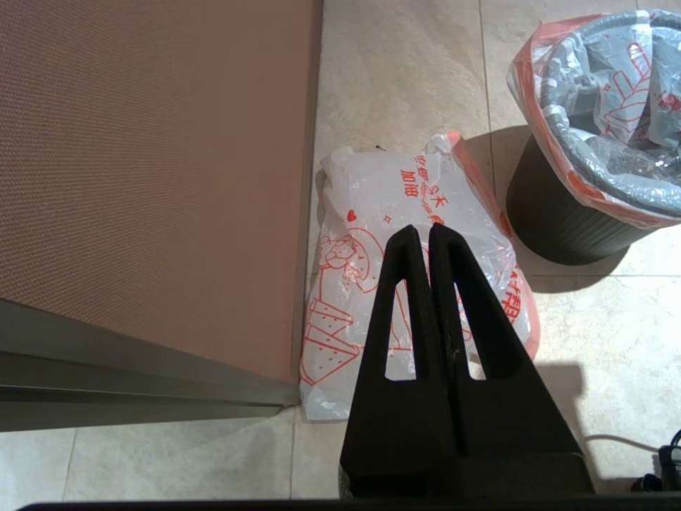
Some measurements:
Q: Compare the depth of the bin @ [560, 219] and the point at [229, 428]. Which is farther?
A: the point at [229, 428]
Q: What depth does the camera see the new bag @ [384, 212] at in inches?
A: about 24.2 inches
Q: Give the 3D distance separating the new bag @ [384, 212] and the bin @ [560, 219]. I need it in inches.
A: about 9.1 inches
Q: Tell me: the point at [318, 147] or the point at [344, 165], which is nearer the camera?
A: the point at [344, 165]
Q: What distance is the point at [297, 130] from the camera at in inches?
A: about 26.6 inches
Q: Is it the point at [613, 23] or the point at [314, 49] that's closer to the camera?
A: the point at [613, 23]
